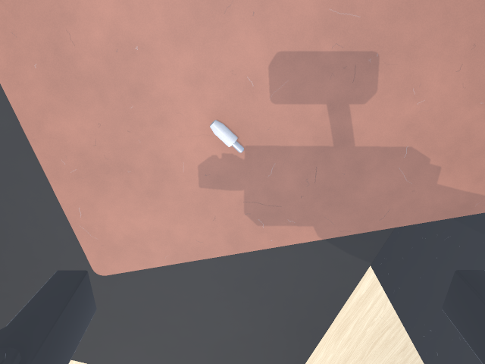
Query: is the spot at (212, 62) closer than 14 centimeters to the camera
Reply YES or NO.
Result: NO
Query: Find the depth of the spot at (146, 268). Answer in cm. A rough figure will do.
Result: 33 centimeters
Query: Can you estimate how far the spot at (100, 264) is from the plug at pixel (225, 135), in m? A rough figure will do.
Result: 0.19 meters
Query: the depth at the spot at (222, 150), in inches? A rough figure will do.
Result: 11 inches
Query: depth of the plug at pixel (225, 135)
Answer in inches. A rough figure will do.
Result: 10 inches
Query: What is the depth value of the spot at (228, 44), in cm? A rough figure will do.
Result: 24 centimeters
